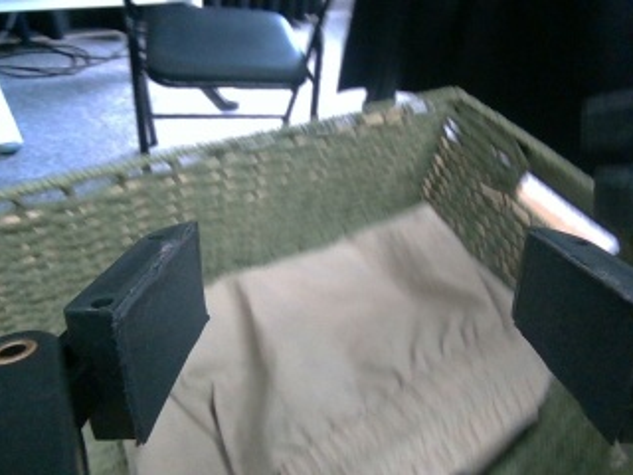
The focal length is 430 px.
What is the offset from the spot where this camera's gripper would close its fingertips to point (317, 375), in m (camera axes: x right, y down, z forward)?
(-0.010, 0.068, 0.124)

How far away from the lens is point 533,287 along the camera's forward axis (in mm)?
94

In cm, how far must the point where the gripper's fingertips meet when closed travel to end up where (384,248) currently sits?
22.8

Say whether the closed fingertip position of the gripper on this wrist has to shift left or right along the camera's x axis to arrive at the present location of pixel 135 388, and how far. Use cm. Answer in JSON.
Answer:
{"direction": "left", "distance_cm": 4.0}

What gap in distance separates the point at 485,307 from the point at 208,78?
2.753ft

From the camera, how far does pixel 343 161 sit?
1.070 ft

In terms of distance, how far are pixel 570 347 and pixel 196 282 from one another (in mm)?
77

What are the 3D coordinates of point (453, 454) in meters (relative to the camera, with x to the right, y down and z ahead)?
(0.075, 0.118, 0.231)

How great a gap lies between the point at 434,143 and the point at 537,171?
0.312 ft

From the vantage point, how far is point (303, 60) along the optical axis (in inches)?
40.31

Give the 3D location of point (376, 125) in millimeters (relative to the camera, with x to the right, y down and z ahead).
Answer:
(46, -84, 324)

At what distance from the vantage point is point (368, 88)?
1.44 meters

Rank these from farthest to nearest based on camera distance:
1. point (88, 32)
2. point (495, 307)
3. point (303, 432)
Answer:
point (88, 32) → point (495, 307) → point (303, 432)

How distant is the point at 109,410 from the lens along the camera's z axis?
69mm

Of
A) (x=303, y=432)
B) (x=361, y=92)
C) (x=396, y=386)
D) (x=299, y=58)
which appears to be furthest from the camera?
(x=361, y=92)

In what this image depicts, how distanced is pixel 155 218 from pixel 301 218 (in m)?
0.12

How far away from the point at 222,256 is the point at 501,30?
126.8 centimetres

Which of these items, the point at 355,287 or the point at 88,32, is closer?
the point at 355,287

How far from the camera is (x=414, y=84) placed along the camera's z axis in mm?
1425

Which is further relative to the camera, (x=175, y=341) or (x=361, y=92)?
(x=361, y=92)

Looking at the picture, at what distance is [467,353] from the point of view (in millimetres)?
268

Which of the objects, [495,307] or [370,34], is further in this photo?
[370,34]

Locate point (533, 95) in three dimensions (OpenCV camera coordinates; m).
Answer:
(0.620, -0.405, 1.216)

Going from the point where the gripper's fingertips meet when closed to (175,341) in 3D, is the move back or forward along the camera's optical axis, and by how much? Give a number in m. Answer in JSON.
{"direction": "back", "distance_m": 0.028}

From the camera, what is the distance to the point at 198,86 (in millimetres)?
951

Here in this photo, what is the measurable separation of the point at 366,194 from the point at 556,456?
9.06 inches

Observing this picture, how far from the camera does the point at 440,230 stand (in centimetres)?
32.7
